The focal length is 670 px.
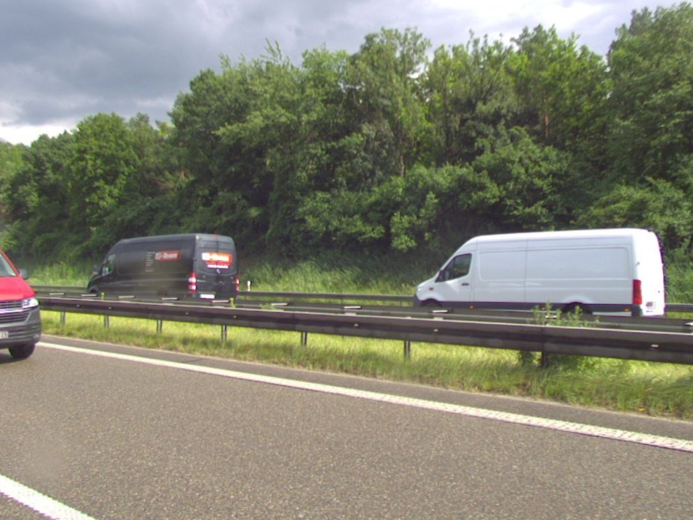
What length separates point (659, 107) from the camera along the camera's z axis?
3387cm

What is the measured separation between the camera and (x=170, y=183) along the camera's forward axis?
73.8 metres

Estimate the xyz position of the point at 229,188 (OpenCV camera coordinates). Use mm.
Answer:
(-9584, -5725, 54572)

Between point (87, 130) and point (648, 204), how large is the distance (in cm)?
6210

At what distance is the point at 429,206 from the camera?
40.0 meters

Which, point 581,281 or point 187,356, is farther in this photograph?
point 581,281

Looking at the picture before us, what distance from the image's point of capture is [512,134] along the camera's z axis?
42607 mm

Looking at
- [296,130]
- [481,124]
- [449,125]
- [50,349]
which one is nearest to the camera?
[50,349]

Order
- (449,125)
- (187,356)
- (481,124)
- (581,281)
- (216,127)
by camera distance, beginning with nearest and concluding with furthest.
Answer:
1. (187,356)
2. (581,281)
3. (481,124)
4. (449,125)
5. (216,127)

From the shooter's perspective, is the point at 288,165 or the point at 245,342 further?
the point at 288,165

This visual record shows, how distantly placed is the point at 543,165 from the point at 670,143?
6.23 metres

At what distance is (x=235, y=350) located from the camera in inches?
430

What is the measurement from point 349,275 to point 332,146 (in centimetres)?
1063

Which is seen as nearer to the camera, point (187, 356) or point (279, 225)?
point (187, 356)

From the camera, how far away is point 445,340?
333 inches

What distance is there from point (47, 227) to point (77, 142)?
12.4 metres

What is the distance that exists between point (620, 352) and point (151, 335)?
9.19 metres

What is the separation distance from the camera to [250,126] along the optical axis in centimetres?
4772

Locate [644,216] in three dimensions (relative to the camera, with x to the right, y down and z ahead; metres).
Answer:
(14.17, -2.02, 32.16)

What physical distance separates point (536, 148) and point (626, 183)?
19.9 ft

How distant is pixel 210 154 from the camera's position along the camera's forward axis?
5992 centimetres

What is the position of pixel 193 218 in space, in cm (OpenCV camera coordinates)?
(-1420, -370, 6213)

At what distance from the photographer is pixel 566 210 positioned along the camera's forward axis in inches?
1456
